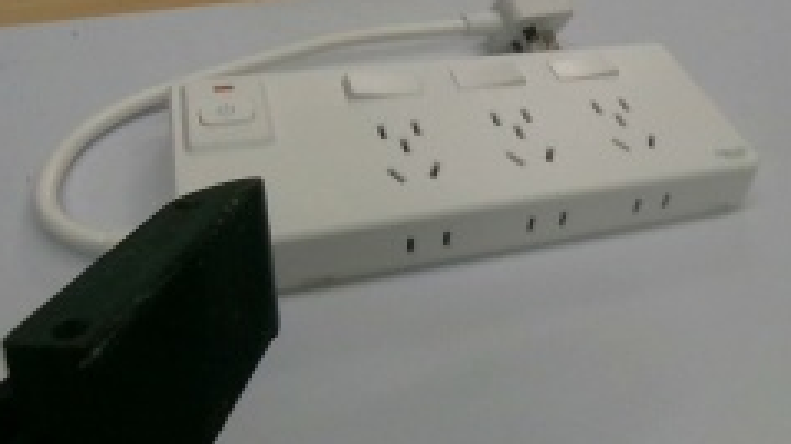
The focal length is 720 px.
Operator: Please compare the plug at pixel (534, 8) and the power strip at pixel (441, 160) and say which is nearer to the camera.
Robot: The power strip
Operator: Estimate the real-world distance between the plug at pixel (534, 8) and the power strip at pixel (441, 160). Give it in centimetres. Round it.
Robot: Around 11 cm
